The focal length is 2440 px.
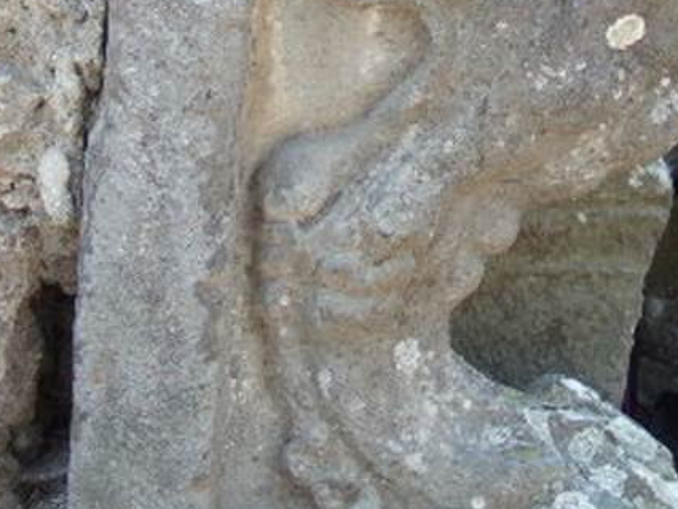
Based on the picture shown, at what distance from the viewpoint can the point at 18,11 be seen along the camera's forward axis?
267 centimetres

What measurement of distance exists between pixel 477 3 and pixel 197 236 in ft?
1.28

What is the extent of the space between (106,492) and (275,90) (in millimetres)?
479

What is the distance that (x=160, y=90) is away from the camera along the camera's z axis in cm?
257

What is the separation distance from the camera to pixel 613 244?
300cm

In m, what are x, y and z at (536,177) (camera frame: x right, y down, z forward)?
(0.22, -0.09, 2.70)

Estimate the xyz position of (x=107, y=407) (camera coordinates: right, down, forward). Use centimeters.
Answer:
(-25, 17, 266)

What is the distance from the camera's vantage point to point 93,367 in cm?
265

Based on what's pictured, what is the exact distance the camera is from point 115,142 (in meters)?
2.60

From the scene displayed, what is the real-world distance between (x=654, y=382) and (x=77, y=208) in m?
1.49

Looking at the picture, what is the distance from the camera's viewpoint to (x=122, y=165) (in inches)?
102

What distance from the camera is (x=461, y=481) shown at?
2733mm

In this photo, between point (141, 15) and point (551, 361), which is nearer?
point (141, 15)

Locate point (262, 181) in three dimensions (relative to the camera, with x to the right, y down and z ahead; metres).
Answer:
(-0.08, -0.08, 2.64)

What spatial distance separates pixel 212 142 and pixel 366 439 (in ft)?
1.26

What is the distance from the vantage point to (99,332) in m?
2.64

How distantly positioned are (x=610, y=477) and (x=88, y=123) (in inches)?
28.0

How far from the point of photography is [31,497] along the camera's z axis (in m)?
2.87

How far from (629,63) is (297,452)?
56cm
